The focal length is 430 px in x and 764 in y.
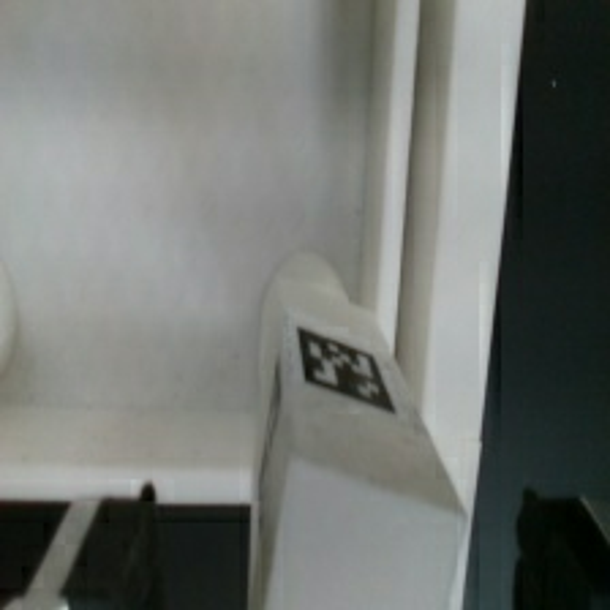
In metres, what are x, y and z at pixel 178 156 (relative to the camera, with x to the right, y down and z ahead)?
(-0.043, -0.027, 0.143)

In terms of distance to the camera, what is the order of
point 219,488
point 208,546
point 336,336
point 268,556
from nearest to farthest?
point 268,556 < point 336,336 < point 219,488 < point 208,546

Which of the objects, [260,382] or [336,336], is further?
[260,382]

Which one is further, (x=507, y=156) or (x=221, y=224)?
(x=221, y=224)

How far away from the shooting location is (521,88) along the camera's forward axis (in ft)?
0.500

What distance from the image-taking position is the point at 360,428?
78mm

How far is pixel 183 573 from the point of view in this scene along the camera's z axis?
0.559 ft

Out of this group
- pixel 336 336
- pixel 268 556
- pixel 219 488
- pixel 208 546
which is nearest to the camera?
pixel 268 556

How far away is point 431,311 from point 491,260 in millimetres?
19

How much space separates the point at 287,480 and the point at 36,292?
121 millimetres

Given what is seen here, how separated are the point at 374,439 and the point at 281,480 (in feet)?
0.060

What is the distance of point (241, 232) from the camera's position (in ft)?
0.488

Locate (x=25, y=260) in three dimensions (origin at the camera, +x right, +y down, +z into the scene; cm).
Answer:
(-9.4, -0.7, 14.3)

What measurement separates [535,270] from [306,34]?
0.327 feet

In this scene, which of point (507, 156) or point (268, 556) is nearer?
point (268, 556)

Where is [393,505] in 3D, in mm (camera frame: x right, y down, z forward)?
(13, 18, 67)

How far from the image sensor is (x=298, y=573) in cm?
6.7

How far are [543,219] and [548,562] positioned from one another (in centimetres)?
10.7

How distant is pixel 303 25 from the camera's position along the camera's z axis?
14.0 centimetres

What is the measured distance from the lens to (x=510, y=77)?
0.121 metres

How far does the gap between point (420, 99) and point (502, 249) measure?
2.05 inches

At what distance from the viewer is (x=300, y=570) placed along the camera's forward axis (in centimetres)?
6.7

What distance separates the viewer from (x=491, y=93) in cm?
12.2
